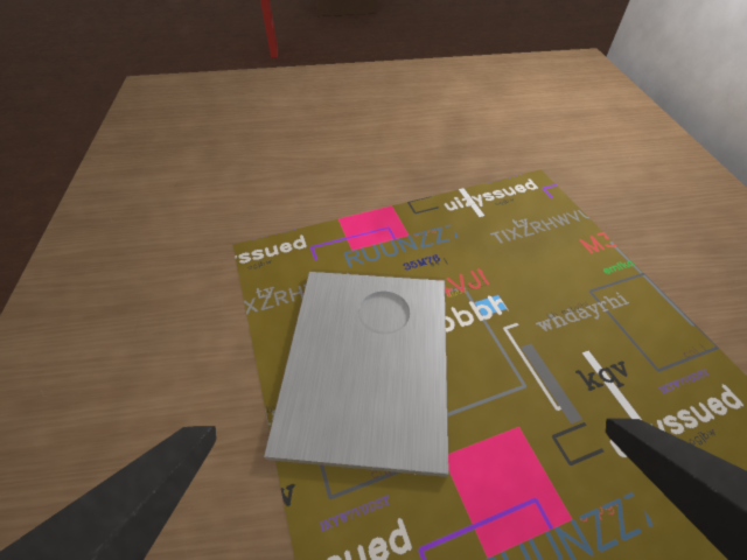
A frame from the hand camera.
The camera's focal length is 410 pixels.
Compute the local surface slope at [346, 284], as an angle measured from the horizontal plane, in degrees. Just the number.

0

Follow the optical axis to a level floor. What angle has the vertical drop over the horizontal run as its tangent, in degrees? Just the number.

51

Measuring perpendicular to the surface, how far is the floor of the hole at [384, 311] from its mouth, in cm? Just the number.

0.4

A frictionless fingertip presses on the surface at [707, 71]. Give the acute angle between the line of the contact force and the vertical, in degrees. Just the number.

90

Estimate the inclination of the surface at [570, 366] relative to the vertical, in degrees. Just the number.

90

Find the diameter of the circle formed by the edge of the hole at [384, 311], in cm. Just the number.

4.7

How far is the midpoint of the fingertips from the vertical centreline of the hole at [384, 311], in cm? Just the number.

17.3

